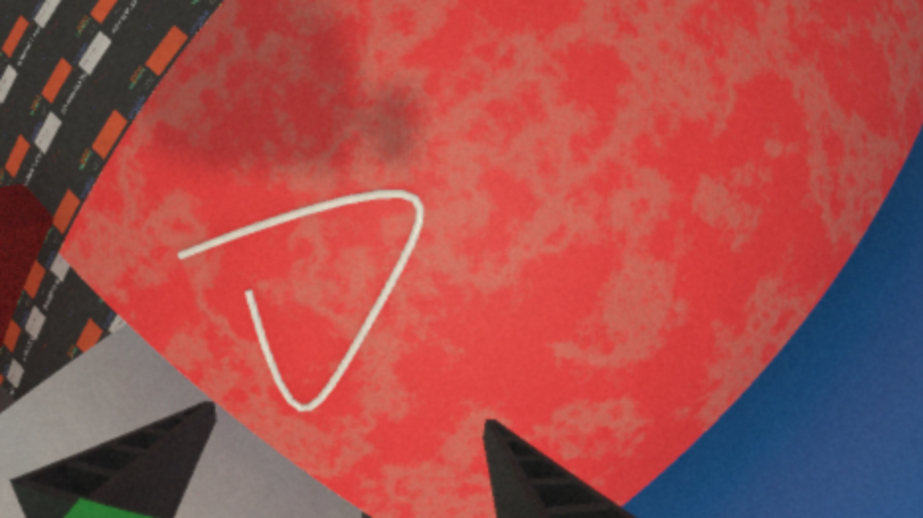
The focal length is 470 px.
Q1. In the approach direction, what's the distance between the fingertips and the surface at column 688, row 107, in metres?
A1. Ignoring sideways offset, the surface at column 688, row 107 is ahead of the fingertips along the tool axis by 0.268 m.

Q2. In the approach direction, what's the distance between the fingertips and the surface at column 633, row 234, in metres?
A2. Ignoring sideways offset, the surface at column 633, row 234 is ahead of the fingertips along the tool axis by 0.271 m.

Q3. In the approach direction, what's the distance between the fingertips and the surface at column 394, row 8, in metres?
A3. Ignoring sideways offset, the surface at column 394, row 8 is ahead of the fingertips along the tool axis by 0.273 m.

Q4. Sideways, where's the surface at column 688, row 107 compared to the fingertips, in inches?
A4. In the left-right direction, the surface at column 688, row 107 is displaced from the claw by 10.6 in to the right.

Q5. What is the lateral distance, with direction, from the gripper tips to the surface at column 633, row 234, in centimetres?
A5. The TCP must translate sideways to align with the surface at column 633, row 234, by 21.7 cm to the right.

